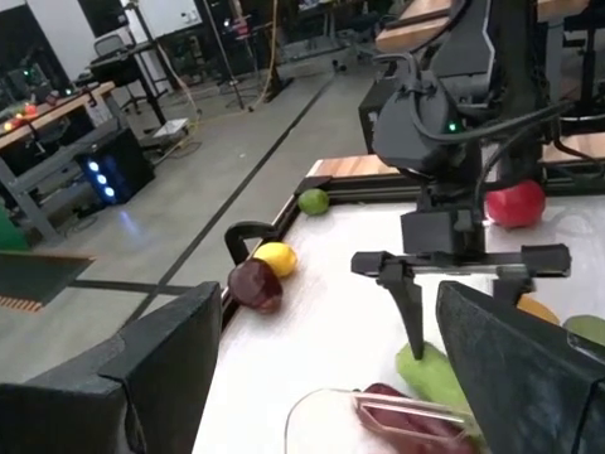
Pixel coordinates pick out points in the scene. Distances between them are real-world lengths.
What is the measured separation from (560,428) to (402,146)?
270 millimetres

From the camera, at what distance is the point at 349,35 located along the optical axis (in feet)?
15.711

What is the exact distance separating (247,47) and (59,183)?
246.7 cm

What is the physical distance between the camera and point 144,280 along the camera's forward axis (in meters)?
2.365

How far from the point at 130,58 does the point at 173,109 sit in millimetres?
1622

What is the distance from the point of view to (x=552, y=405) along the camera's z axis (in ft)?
0.217

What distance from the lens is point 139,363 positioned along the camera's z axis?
63mm

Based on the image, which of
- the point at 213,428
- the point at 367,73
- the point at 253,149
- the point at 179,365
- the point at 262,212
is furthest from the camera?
the point at 367,73

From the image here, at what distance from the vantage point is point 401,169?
13.33 inches

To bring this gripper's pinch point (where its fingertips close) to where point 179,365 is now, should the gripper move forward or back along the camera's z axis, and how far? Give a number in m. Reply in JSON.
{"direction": "back", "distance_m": 0.034}

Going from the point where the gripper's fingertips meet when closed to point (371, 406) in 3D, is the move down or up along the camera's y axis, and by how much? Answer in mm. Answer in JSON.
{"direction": "down", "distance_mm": 108}

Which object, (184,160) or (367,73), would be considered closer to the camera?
(184,160)

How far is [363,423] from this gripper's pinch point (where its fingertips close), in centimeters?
21.7

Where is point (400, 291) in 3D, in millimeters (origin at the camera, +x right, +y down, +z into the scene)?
(86, 58, 365)

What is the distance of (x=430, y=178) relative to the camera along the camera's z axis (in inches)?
13.18

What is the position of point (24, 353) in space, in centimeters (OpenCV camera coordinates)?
(-148.4, 67.6, 210.6)

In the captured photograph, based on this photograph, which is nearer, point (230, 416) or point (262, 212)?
point (230, 416)

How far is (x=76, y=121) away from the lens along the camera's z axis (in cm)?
354.4

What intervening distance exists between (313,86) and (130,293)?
130.52 inches

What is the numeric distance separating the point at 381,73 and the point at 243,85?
190.9 centimetres

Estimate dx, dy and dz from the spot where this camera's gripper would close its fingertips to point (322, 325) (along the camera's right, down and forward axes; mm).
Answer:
(17, 105, 404)

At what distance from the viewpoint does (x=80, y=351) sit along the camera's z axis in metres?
1.995

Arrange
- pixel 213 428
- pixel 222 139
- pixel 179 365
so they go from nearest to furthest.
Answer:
pixel 179 365, pixel 213 428, pixel 222 139

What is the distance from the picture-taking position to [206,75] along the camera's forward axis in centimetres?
531.5

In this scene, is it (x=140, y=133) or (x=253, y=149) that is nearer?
(x=253, y=149)

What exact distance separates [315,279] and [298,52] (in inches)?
196.94

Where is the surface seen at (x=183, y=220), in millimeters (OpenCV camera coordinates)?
(-852, -49, 2887)
